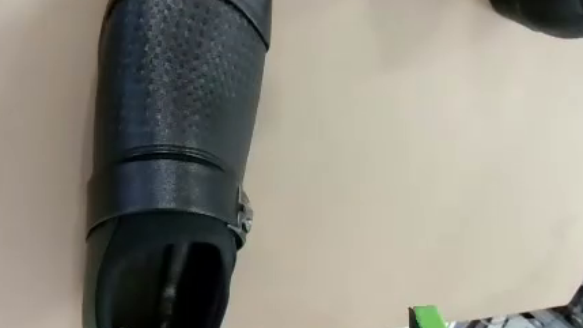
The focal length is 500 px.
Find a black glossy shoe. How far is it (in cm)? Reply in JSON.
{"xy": [184, 46], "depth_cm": 21.5}
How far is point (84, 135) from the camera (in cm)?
26.7
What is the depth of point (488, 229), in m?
0.528
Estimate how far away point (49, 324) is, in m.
0.311
